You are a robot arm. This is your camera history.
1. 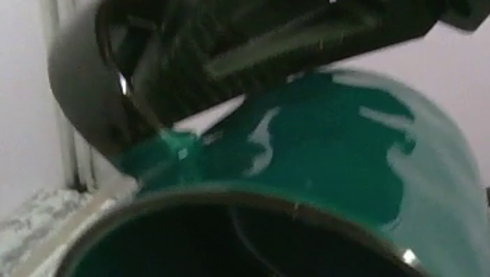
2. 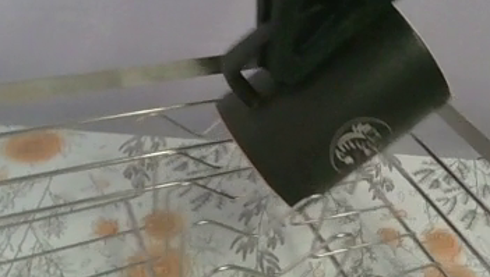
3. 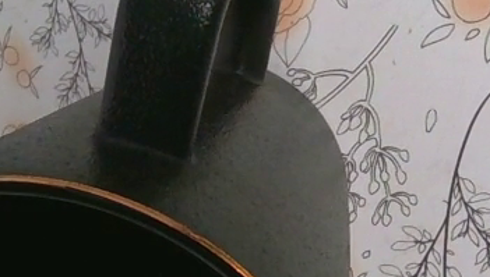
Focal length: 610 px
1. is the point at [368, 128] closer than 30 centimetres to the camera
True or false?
True.
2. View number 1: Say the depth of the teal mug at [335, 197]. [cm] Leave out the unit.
9.5
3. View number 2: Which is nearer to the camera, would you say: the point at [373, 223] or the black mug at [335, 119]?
black mug at [335, 119]
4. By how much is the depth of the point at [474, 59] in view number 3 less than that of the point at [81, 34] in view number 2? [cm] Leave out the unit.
38.5
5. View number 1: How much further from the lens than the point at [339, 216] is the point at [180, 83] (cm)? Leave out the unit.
5.1
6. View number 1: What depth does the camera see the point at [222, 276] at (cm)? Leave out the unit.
16.9
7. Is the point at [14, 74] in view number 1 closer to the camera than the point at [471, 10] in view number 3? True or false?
False.
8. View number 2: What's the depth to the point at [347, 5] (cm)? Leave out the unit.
30.0
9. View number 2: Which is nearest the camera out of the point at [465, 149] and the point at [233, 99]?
point at [233, 99]
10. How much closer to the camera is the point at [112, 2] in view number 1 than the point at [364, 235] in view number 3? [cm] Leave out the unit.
5.9
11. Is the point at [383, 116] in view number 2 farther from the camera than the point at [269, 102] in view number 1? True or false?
True.
